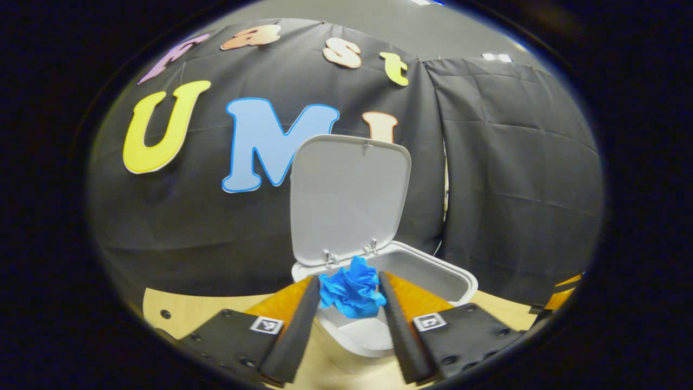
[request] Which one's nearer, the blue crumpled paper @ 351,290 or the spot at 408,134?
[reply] The blue crumpled paper @ 351,290 is nearer the lens.
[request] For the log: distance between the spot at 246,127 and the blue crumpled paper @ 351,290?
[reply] About 56 cm, straight-line.
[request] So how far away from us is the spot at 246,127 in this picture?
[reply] Roughly 43 cm.
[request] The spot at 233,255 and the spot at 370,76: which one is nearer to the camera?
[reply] That's the spot at 233,255.
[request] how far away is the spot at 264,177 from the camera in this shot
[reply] It's 50 cm away.
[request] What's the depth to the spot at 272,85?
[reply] 44 cm from the camera.
